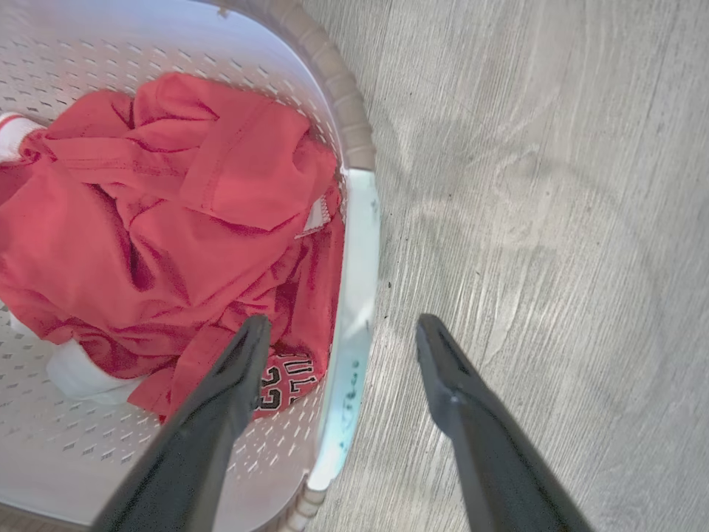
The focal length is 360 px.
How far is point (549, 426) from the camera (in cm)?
29.0
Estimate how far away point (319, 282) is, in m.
0.237
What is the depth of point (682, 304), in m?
0.270
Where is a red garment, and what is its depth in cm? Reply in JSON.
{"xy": [134, 244], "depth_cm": 22.8}
